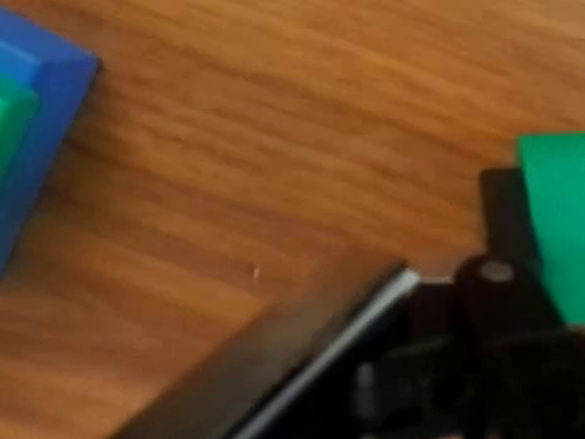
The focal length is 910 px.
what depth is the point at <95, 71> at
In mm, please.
207 mm.
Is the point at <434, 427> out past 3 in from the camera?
Yes.
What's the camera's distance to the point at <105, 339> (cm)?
22 cm from the camera.
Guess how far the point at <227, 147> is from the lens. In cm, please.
Looks like 20 cm.
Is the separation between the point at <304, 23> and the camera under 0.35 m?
Yes.
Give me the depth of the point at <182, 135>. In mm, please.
The camera is 206 mm from the point at <182, 135>.
